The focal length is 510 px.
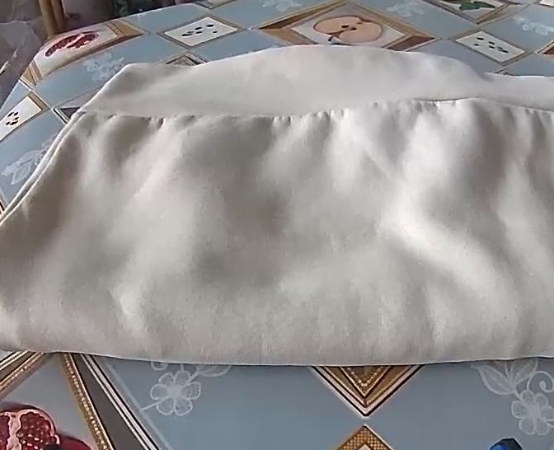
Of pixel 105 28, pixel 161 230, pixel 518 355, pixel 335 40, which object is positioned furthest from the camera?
pixel 105 28

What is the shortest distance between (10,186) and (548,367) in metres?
0.349

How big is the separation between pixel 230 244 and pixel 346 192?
0.070 metres

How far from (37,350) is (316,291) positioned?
129mm

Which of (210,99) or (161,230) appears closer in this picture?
(161,230)

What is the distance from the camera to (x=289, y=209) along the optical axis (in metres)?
0.256

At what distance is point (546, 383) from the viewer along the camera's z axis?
0.201 metres

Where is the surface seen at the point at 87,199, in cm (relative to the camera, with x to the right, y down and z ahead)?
(-10.4, -1.7, 26.8)

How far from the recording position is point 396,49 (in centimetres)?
45.2

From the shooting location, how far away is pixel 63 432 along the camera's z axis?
193mm

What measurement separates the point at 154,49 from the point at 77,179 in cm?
24.2

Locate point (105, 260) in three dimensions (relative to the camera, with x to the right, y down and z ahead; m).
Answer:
(-0.081, 0.015, 0.231)

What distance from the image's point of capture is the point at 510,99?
30.7 centimetres

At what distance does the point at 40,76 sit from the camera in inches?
18.06

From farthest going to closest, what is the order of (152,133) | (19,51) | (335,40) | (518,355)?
(19,51) → (335,40) → (152,133) → (518,355)

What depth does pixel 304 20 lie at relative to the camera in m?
0.503

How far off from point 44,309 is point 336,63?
0.249 meters

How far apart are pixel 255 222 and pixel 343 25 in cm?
32.9

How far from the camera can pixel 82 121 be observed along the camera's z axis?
0.308 metres

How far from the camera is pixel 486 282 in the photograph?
201 mm

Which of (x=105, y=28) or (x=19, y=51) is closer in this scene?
(x=105, y=28)

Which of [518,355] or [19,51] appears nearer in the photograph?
[518,355]

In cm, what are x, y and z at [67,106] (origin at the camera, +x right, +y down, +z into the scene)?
(-17.4, -10.4, 39.5)
